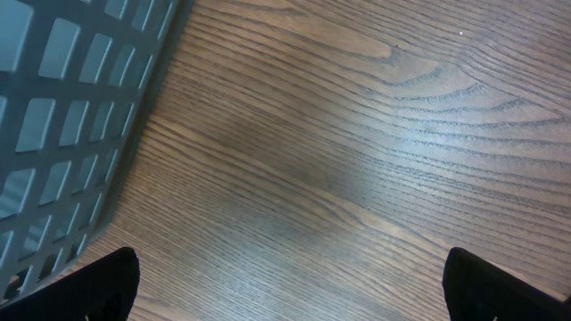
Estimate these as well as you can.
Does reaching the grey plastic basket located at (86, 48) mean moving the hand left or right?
left
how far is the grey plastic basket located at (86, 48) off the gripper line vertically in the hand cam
up: 60 millimeters
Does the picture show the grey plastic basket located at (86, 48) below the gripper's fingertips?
no
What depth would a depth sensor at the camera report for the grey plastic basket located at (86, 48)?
142 millimeters
